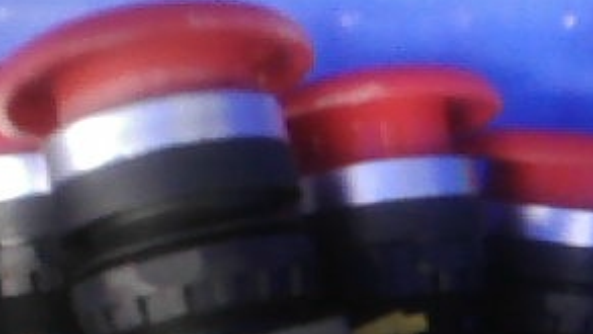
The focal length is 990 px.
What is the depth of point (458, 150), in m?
0.15
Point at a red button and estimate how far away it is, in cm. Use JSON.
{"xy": [379, 112], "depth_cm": 13.1}
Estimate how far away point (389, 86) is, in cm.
12.8
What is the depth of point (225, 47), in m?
0.11
